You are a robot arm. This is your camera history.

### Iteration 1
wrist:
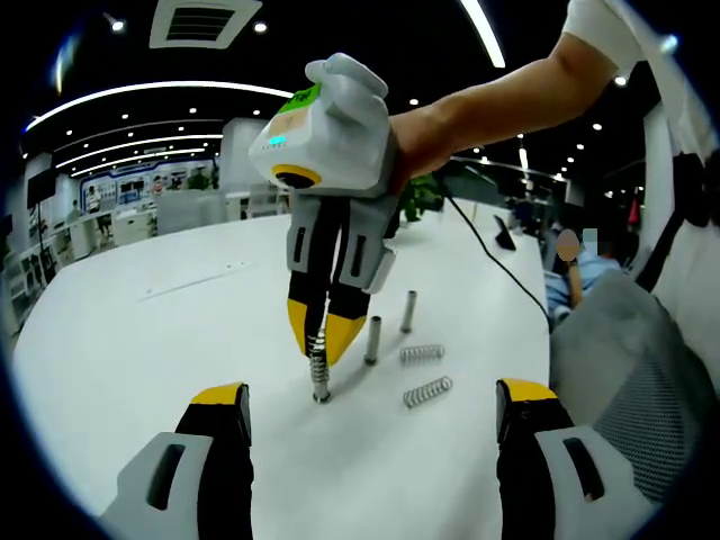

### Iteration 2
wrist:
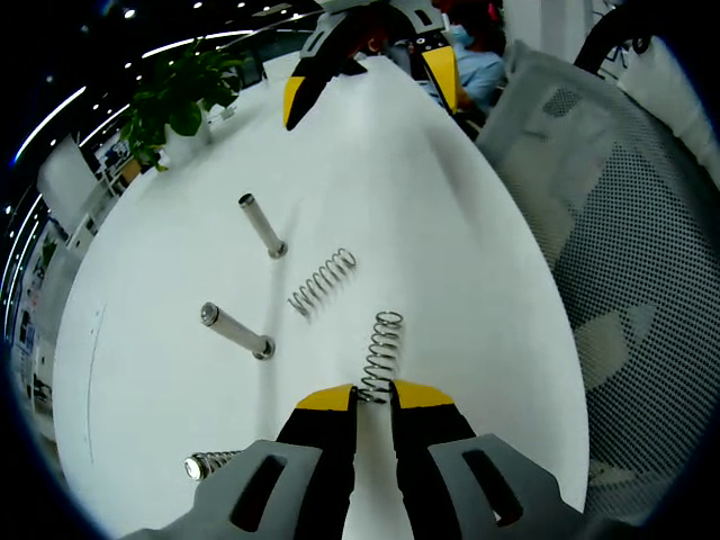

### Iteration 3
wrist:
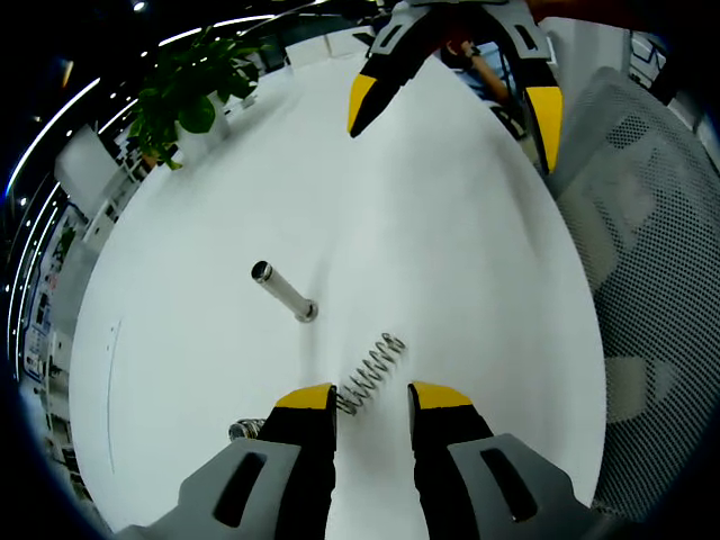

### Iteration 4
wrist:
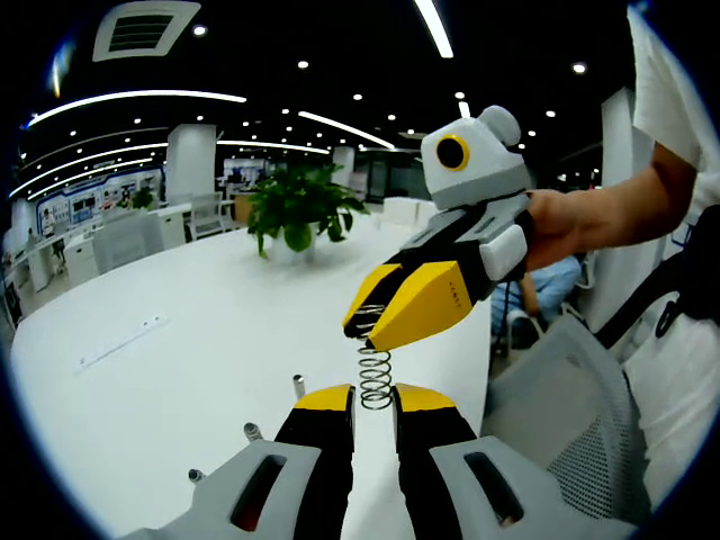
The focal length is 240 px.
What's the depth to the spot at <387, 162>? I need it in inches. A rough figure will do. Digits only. 213
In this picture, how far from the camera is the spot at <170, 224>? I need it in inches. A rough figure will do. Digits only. 73
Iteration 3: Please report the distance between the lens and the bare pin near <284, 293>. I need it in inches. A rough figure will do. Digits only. 5
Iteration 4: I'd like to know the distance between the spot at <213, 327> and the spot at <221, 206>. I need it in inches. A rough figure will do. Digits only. 112
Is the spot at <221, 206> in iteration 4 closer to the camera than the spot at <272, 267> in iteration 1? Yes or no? No
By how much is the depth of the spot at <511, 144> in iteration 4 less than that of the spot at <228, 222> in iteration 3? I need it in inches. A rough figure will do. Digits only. 4
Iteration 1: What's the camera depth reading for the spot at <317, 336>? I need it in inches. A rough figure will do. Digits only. 7
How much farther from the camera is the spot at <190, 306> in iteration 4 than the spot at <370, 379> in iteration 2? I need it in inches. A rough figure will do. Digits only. 12
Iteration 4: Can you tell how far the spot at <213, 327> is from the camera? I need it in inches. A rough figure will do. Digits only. 15
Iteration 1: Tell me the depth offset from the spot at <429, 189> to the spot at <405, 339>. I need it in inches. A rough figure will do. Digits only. -15
